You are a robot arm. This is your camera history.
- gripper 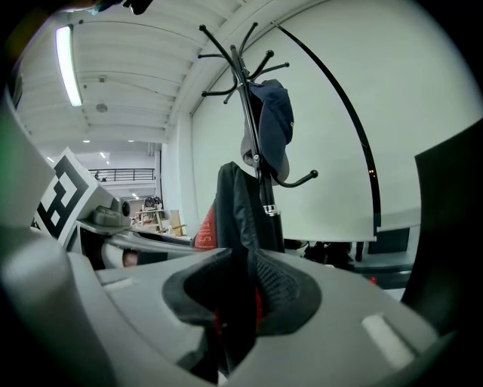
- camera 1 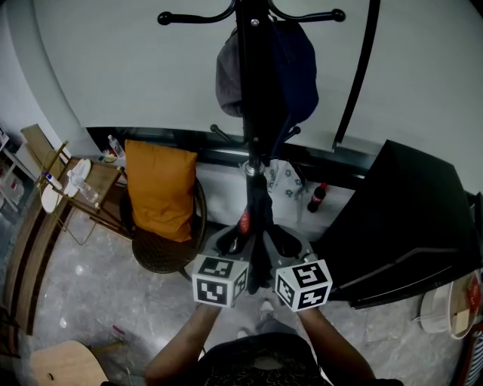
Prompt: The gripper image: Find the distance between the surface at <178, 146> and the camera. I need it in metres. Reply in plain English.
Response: The distance from the camera to the surface at <178, 146> is 1.48 m.

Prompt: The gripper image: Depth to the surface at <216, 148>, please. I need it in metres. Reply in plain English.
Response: The surface at <216, 148> lies at roughly 1.11 m from the camera.

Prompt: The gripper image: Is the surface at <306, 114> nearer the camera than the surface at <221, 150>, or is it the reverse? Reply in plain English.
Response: Measured from the camera, the closer of the surface at <306, 114> and the surface at <221, 150> is the surface at <306, 114>.

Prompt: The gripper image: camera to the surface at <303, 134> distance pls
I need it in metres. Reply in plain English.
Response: The surface at <303, 134> is at a depth of 0.51 m.

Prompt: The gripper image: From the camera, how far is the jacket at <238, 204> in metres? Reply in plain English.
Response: From where the picture was taken, the jacket at <238, 204> is about 0.12 m away.

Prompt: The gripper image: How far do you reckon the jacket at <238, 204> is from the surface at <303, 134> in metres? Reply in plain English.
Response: The actual distance between the jacket at <238, 204> and the surface at <303, 134> is close to 0.60 m.

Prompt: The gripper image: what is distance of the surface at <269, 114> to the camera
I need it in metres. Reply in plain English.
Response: The estimated depth of the surface at <269, 114> from the camera is 0.19 m.

